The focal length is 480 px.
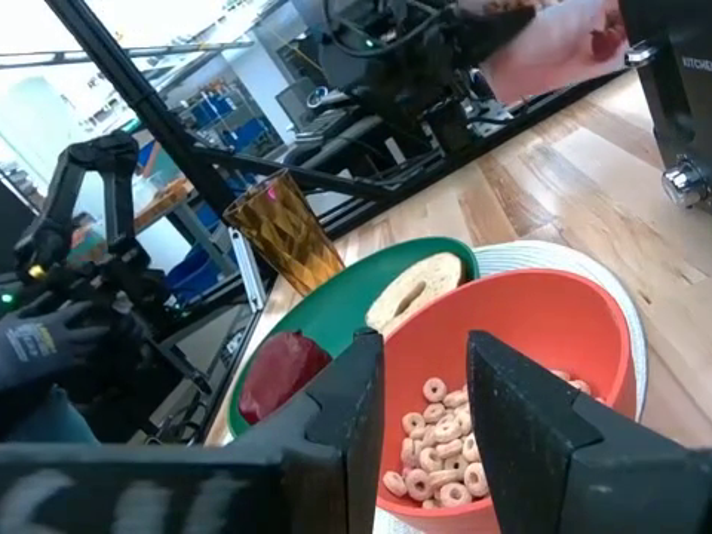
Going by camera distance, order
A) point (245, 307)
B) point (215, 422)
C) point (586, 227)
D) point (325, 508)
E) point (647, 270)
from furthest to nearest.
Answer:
point (245, 307)
point (215, 422)
point (586, 227)
point (647, 270)
point (325, 508)

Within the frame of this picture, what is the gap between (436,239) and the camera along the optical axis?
454 millimetres

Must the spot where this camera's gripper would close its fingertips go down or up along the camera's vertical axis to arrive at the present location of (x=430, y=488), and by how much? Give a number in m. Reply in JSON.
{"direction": "down", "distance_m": 0.093}

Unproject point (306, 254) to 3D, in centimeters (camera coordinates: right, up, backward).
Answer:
(-5.7, 1.5, -57.1)

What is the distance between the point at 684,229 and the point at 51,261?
2.737ft

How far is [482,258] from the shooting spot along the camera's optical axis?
0.449 metres

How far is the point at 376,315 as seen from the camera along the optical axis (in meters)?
0.423

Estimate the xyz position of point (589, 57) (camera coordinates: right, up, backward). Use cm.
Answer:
(22.4, 20.1, -45.3)

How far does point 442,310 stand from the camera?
0.956 feet

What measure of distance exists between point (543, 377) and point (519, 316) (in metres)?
0.209

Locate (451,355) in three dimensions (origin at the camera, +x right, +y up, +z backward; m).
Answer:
(0.059, -0.054, -0.293)

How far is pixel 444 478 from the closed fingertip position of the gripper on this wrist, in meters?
0.162

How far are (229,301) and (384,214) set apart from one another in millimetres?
338

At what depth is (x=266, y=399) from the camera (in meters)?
0.358

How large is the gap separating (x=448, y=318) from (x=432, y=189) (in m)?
0.466

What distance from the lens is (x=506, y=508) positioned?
0.079 meters

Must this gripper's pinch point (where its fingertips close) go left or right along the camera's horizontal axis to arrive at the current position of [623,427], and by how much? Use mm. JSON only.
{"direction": "right", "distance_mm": 19}

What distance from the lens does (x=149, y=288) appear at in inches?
34.70

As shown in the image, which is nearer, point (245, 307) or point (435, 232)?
point (435, 232)

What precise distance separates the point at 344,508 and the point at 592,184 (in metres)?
0.476

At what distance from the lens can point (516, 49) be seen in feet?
1.509

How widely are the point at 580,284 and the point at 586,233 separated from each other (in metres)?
0.190

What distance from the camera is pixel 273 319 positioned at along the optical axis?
66.9cm

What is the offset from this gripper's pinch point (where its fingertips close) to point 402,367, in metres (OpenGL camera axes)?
(0.012, -0.040, -0.181)

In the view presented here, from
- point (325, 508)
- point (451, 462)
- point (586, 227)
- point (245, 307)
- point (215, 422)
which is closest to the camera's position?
point (325, 508)

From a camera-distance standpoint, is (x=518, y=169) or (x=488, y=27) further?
(x=518, y=169)

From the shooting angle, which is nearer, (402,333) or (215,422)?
(402,333)
